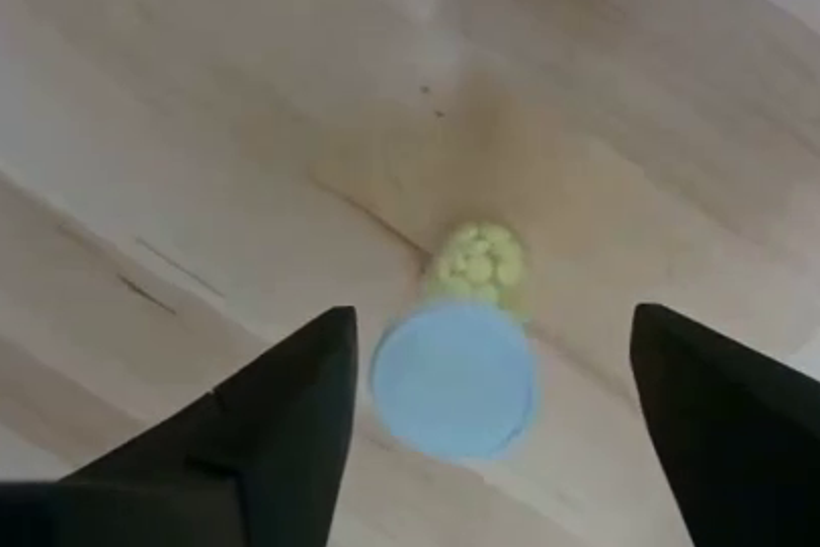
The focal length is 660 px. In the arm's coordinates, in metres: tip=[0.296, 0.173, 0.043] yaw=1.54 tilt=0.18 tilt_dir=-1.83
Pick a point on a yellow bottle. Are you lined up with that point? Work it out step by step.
Yellow bottle: pixel (462, 355)
Going straight down, the gripper lands at: (511, 340)
Gap right in the picture ≈ -0.007 m
Gap up in the picture ≈ 0.000 m
Picture right, in the arm's axes = (cos(yaw), sin(yaw)) = (cos(1.54), sin(1.54)) = (0.031, 1.000)
Picture up, in the arm's axes = (-sin(yaw), cos(yaw)) = (-1.000, 0.031)
Move = gap right × picture right + gap up × picture up = -0.007 × (0.031, 1.000) + 0.000 × (-1.000, 0.031) = (0.000, -0.007) m
Target = tip + move = (0.296, 0.173) + (0.000, -0.007) = (0.296, 0.166) m
Length of the move = √(0.000² + (-0.007)²) = 0.007 m
Lined up (within 0.02 m)? 0.007 < 0.02, so yes
